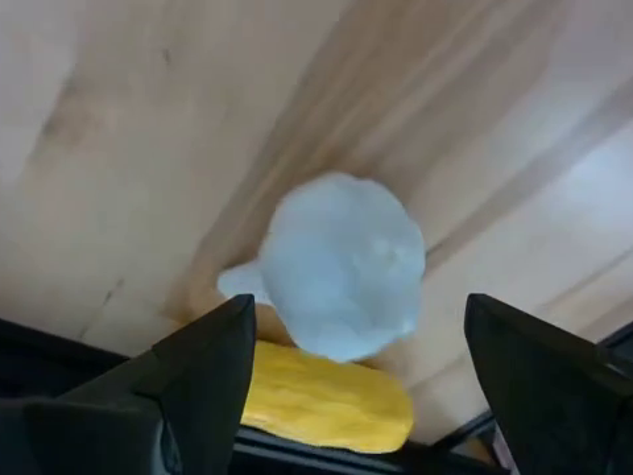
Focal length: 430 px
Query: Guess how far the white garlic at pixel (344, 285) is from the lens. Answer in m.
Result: 0.121
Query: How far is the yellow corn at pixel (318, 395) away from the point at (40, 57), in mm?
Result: 151
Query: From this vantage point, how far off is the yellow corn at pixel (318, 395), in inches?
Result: 7.1
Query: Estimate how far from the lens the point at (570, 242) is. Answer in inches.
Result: 7.2
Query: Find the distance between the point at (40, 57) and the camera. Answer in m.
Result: 0.107
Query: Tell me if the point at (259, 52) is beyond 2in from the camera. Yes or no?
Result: yes
